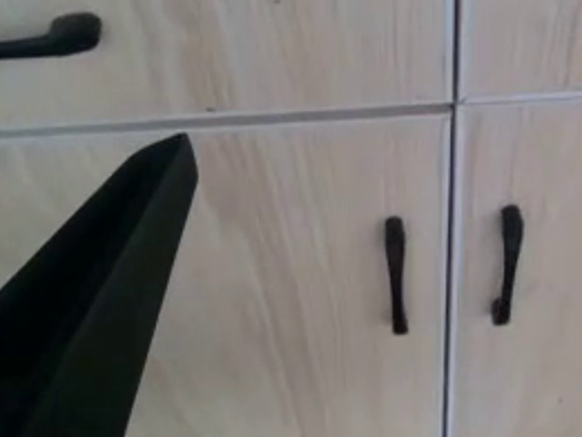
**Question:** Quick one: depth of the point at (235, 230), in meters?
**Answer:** 0.506 meters

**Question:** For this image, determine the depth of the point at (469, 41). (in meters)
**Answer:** 0.364 meters

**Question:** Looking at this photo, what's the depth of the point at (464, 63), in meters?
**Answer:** 0.377 meters

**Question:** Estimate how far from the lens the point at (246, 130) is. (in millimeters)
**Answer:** 424 millimeters

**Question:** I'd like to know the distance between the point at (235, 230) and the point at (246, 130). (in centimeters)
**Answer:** 10.1 centimeters

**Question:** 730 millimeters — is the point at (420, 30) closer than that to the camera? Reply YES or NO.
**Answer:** YES

